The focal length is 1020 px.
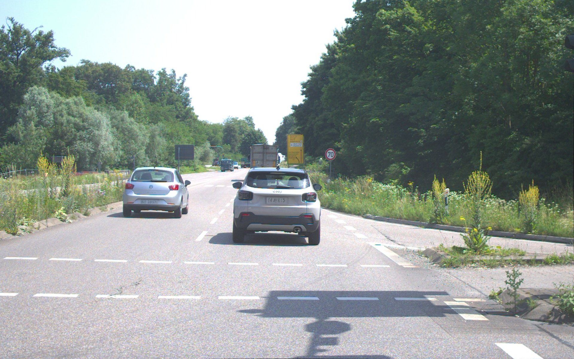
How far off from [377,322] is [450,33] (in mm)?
34542

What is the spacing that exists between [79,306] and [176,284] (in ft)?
8.79

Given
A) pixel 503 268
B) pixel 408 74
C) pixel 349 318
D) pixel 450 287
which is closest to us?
pixel 349 318

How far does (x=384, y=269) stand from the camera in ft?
53.6

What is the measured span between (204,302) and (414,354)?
3877mm

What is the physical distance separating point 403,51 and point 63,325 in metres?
41.5

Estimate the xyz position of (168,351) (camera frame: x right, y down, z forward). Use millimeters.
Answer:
(-983, 1471, 8660)

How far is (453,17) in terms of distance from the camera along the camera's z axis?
4316 centimetres

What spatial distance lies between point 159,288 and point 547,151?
25980mm

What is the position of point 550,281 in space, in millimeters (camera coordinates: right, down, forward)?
(3788, 1503, 14630)

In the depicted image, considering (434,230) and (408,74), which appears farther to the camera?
(408,74)

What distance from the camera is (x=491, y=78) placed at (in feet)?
122

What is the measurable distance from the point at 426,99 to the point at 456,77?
341 cm

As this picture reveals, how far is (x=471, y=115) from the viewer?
4168cm

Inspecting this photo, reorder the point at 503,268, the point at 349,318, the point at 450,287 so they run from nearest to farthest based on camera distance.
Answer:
the point at 349,318 → the point at 450,287 → the point at 503,268

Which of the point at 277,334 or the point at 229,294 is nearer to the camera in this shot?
the point at 277,334

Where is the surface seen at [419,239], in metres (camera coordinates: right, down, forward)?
(3.20, 1.51, 24.44)

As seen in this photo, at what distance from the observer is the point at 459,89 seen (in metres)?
45.0

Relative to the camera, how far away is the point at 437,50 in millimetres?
45064

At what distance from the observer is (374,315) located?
11021 millimetres

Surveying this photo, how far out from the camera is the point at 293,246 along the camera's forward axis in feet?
68.2

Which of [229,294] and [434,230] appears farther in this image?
[434,230]

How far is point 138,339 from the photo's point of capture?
30.4 feet
